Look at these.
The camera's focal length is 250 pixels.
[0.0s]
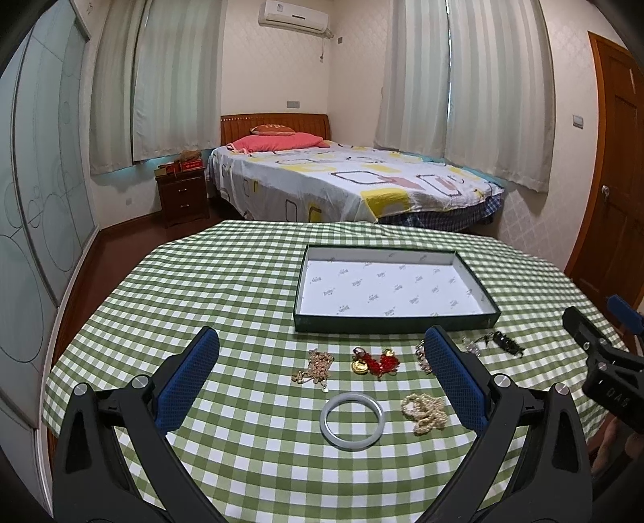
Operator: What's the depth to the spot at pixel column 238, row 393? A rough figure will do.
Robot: 10 inches.
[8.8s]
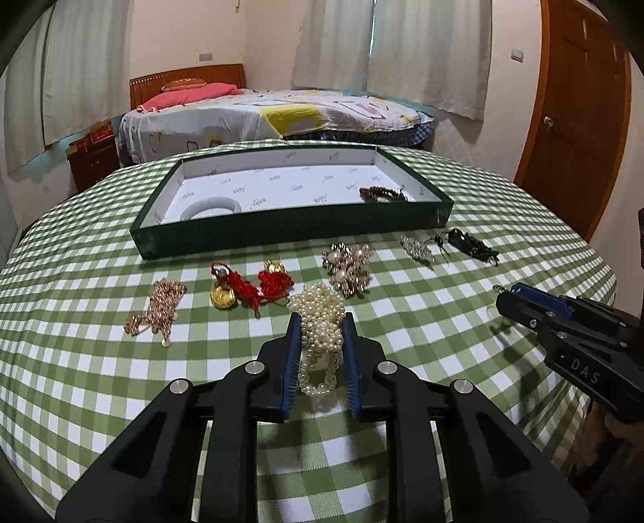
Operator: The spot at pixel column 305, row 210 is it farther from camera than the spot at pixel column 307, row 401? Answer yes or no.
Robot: Yes.
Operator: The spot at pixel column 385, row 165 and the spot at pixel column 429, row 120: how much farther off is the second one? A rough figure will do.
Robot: 40 inches.
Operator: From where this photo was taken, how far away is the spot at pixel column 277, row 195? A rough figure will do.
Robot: 12 inches.
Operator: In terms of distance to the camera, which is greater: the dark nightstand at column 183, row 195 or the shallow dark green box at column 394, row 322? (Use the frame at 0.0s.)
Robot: The dark nightstand.
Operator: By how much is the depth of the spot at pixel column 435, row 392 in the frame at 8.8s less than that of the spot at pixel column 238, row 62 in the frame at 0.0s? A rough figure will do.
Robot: 72 inches.
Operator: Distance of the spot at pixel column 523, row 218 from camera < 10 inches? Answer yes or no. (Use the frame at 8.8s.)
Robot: No.
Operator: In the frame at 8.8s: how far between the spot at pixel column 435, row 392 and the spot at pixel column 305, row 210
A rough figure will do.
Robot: 7 inches.
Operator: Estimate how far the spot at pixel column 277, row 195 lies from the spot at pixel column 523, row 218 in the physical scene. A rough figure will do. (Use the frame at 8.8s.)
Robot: 16 inches.
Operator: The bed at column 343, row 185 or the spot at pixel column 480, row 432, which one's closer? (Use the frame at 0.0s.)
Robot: The spot at pixel column 480, row 432.
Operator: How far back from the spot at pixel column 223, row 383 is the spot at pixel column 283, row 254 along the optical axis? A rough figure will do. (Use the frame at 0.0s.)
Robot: 11 inches.
